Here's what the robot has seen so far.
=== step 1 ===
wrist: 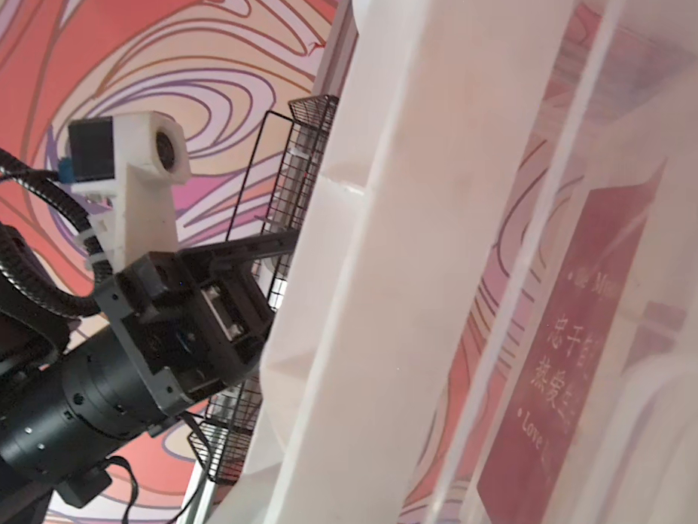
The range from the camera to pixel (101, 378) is 0.283m.
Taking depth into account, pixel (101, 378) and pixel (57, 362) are 0.037m apart.
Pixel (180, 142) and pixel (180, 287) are 0.091m apart.
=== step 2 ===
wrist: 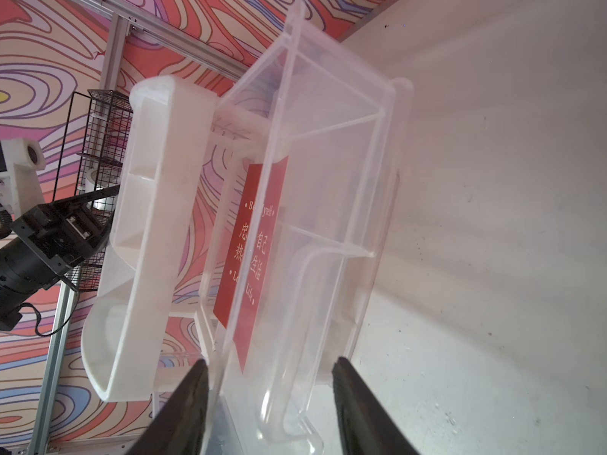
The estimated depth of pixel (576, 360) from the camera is 0.163m.
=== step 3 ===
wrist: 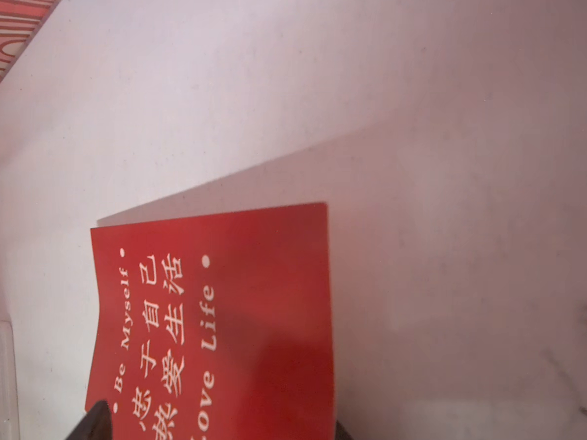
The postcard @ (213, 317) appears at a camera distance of 0.095m.
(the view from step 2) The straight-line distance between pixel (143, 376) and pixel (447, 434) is 0.238m.
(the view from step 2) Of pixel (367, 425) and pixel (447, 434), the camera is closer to pixel (367, 425).
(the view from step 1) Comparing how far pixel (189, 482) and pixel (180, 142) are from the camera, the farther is pixel (189, 482).
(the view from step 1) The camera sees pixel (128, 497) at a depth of 0.660m.
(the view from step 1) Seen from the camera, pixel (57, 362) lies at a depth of 0.304m.
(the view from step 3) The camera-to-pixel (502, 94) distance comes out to 0.085m.
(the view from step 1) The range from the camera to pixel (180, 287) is 0.272m.
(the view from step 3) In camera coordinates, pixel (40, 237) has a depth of 0.209m.
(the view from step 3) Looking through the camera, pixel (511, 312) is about 0.083m away.
